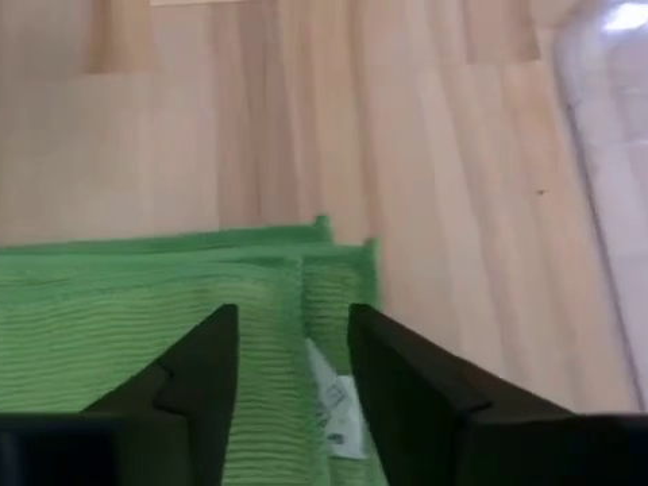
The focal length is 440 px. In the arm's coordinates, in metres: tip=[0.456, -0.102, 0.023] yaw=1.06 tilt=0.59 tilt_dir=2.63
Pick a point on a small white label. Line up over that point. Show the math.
Small white label: pixel (332, 400)
Where the gripper would land: (294, 325)
Gap right in the image: about 0.011 m
Gap up in the image: about -0.021 m
Image right, in the arm's axes = (cos(yaw), sin(yaw)) = (cos(1.06), sin(1.06)) = (0.489, 0.872)
Image up, in the arm's axes = (-sin(yaw), cos(yaw)) = (-0.872, 0.489)
Move = gap right * image right + gap up * image up = 0.011 * (0.489, 0.872) + (-0.021) * (-0.872, 0.489) = (0.024, -0.001) m
New position = tip + move = (0.456, -0.102) + (0.024, -0.001) = (0.480, -0.103) m
Length of the move = sqrt(0.024^2 + (-0.001)^2) = 0.024 m
Lined up before moving (within 0.02 m)? 0.024 >= 0.02, so no
